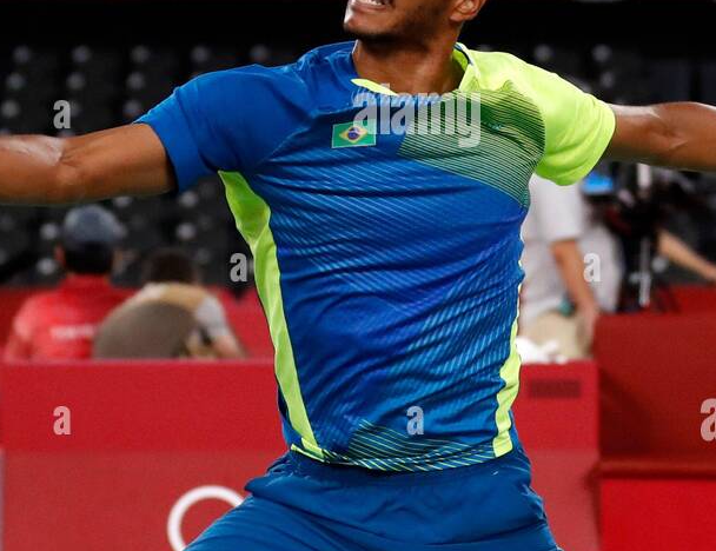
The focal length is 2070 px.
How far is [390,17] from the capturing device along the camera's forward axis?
331cm

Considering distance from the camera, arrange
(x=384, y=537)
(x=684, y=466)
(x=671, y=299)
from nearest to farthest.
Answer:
(x=384, y=537), (x=684, y=466), (x=671, y=299)

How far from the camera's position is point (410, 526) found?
3212 millimetres

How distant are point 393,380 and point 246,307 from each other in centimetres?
633

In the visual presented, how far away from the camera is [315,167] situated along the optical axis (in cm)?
326

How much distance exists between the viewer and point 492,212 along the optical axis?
332 cm

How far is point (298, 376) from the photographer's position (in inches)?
130

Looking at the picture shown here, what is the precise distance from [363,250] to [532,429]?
7.37ft

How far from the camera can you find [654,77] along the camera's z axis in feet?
47.6

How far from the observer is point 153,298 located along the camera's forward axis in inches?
253

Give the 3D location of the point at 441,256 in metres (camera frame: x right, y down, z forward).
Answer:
(0.13, -0.03, 3.27)

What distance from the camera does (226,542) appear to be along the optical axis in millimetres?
3178

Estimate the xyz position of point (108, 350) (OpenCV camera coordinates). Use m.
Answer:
(-0.76, 0.23, 6.37)

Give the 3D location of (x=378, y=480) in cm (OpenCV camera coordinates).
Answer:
(3, 32, 324)

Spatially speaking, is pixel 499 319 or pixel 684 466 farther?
pixel 684 466

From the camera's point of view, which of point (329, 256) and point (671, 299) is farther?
point (671, 299)

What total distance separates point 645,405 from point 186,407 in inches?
47.9

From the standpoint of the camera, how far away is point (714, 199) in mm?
13789

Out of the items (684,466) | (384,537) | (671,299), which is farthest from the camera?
(671,299)

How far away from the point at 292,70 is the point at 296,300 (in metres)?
0.38

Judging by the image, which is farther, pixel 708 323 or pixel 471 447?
pixel 708 323

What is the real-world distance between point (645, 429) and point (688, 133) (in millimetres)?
2111

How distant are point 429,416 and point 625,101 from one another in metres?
10.3
